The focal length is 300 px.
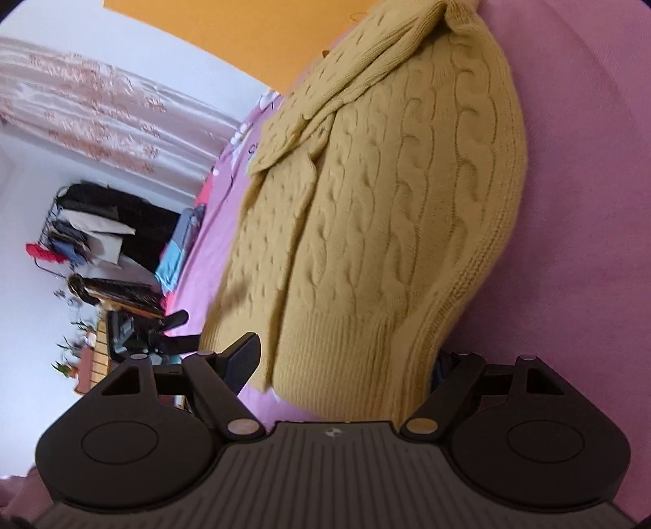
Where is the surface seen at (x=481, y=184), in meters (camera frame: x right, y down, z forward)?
(0.073, -0.039, 0.133)

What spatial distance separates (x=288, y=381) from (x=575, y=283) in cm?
19.5

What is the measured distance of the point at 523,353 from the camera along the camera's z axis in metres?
0.10

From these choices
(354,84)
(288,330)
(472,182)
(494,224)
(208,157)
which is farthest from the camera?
(208,157)

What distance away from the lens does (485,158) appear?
134 mm

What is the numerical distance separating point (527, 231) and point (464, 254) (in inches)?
1.26

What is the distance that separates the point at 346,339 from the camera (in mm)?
178

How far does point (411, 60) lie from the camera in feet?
0.73

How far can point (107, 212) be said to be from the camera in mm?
1490

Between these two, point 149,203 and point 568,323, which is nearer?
point 568,323

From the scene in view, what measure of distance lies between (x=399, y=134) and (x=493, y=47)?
97 millimetres

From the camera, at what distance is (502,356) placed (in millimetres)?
107

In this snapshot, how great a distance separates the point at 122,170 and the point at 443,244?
68.39 inches

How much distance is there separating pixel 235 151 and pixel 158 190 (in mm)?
979

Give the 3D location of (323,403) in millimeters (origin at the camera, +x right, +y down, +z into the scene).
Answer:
(-6, 86, 175)

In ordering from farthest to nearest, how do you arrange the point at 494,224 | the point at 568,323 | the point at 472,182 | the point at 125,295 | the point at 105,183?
the point at 125,295
the point at 105,183
the point at 472,182
the point at 494,224
the point at 568,323

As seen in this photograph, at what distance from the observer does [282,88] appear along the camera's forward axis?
0.63 m

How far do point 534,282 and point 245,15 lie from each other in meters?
0.66

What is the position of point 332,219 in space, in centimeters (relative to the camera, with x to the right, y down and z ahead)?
(-0.1, -3.6, 24.0)

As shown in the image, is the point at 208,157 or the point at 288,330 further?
the point at 208,157

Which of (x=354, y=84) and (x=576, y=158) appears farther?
(x=354, y=84)

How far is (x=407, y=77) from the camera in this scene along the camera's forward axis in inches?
8.65

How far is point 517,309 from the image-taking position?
10.8 cm
